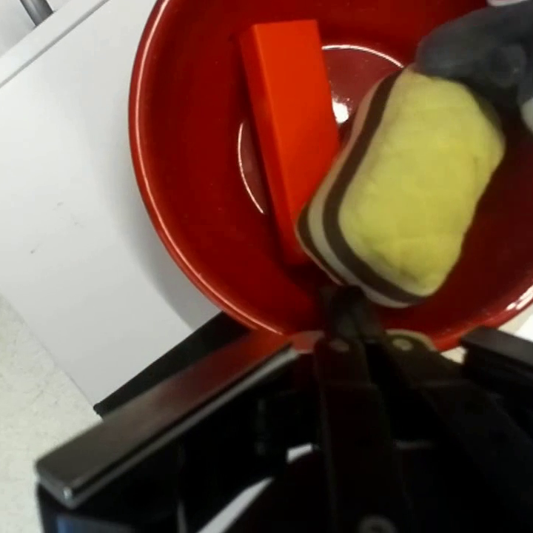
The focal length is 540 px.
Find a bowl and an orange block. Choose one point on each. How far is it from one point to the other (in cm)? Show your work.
Bowl: at (197, 163), depth ≈ 21.0 cm
Orange block: at (286, 69), depth ≈ 20.7 cm
Gap in the image plane ≈ 4.9 cm
Depth gap = 21.0 - 20.7 = 0.3 cm
Straight-line distance = √(gap in the image plane² + depth gap²) = √(4.9² + 0.3²) = 4.9 cm
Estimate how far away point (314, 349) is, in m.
0.131
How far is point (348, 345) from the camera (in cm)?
13.0
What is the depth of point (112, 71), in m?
0.235
